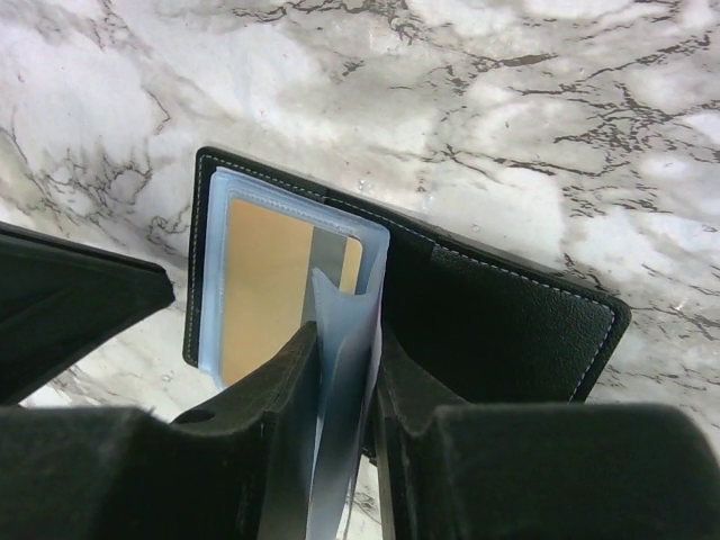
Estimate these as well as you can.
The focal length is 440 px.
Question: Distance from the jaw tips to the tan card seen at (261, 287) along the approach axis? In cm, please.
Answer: 2.8 cm.

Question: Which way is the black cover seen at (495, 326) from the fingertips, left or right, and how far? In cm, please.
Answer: Right 4.8 cm.

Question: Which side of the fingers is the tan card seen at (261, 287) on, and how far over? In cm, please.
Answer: Left 3.4 cm.

